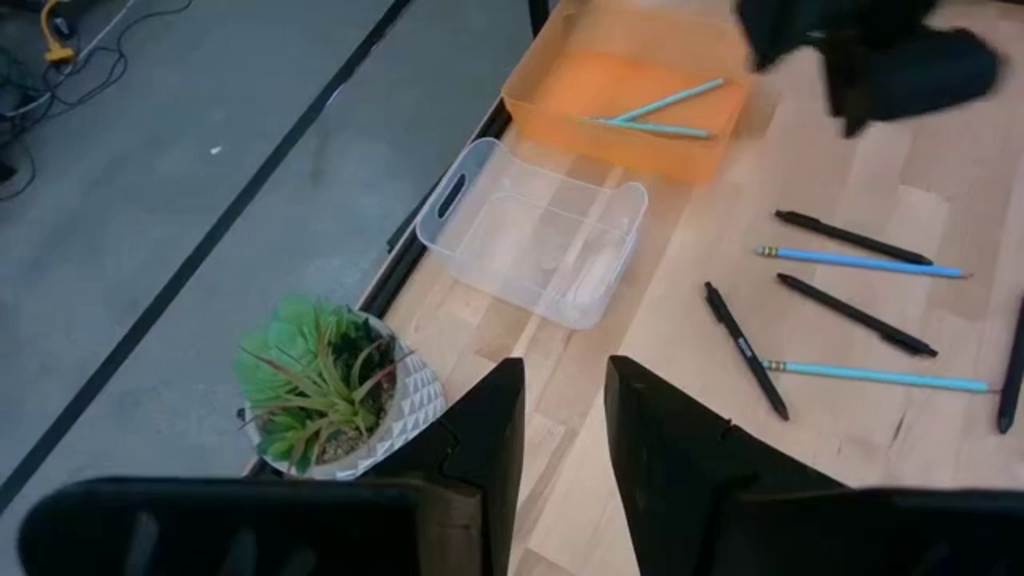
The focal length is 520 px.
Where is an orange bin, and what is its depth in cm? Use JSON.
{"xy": [616, 55], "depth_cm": 67.7}
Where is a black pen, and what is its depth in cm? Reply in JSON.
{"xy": [712, 296], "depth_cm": 50.3}
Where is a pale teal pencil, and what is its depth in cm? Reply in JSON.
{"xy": [962, 384], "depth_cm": 43.5}
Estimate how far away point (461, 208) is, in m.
0.565
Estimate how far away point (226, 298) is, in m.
1.637
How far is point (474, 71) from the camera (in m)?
1.901
